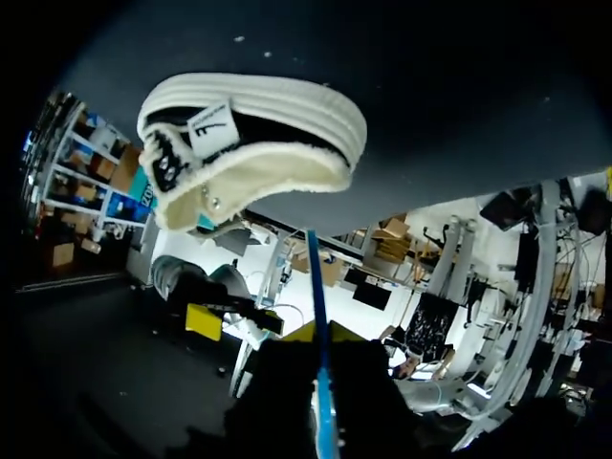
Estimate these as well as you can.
Prompt: From this vantage point, how far off is the spot at pixel (322, 79)? Roughly is fine. Don't use digits.
Response: ninety-three millimetres

Prompt: Straight-line distance, the spot at pixel (456, 175) to the spot at pixel (291, 169)? Roughly is fine. Don't use digits.
Response: one hundred thirty-six millimetres

Prompt: I want the one farther from the camera, the spot at pixel (456, 175) or the spot at pixel (395, 307).
Response: the spot at pixel (395, 307)

Prompt: distance the spot at pixel (483, 263) and the spot at pixel (289, 101)
Roughly is fine. Don't use digits.
Response: three thousand three hundred eighty-four millimetres

Prompt: Out of the spot at pixel (446, 394) and the spot at pixel (291, 169), which one is the farther away?
Response: the spot at pixel (446, 394)

